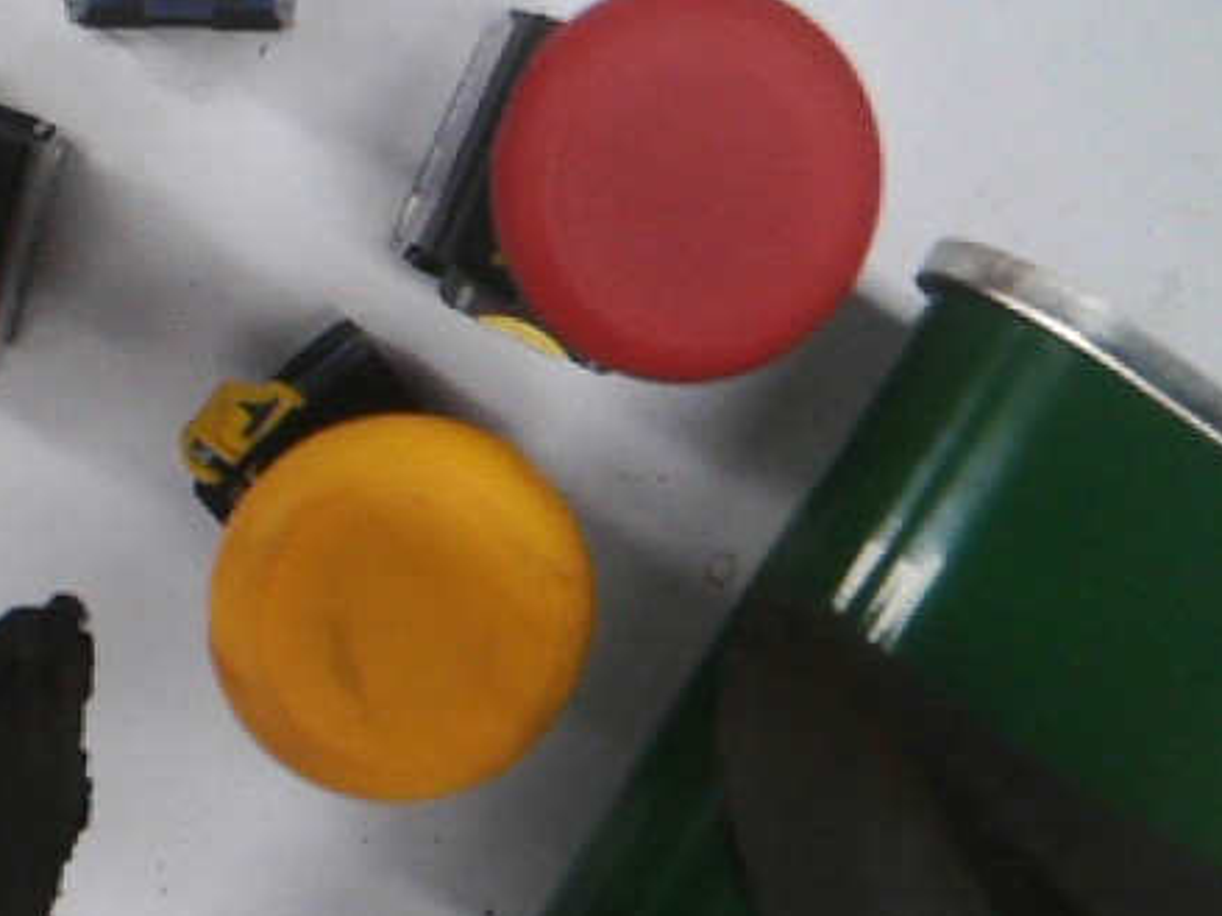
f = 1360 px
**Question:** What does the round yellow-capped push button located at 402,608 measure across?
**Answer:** 3.8 cm

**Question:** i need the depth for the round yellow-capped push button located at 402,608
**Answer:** 13.2 cm

